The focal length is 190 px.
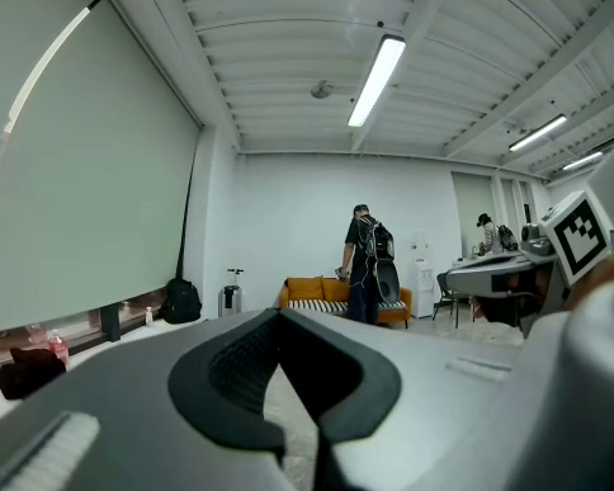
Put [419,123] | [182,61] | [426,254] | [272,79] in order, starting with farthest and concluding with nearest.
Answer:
1. [426,254]
2. [419,123]
3. [272,79]
4. [182,61]

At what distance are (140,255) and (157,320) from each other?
66.5cm

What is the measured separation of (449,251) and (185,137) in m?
4.50

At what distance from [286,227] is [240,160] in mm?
1419

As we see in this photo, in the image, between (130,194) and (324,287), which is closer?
(130,194)

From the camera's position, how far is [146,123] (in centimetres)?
94.2

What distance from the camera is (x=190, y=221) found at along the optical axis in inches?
70.80

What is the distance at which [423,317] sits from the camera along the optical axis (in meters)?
2.86

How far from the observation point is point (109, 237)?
810 millimetres

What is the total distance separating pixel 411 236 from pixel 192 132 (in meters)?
3.60

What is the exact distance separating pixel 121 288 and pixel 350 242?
2157 mm

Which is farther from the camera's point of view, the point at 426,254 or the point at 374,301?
the point at 426,254

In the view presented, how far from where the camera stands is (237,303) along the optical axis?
2424 millimetres

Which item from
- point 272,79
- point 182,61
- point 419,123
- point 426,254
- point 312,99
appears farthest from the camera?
point 426,254

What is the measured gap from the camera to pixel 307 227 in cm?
299.8

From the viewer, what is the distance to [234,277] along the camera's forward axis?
107.00 inches

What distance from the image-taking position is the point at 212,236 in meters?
2.02

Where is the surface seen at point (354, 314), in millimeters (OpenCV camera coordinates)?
(507, 726, 2014)

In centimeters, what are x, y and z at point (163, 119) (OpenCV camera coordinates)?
(-121.6, -105.7, 112.4)

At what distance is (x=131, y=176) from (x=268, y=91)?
5.835ft

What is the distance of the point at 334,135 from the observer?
2.79 m

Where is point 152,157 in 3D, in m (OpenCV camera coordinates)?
(-1.220, -0.673, 1.114)

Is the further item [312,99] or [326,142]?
[326,142]
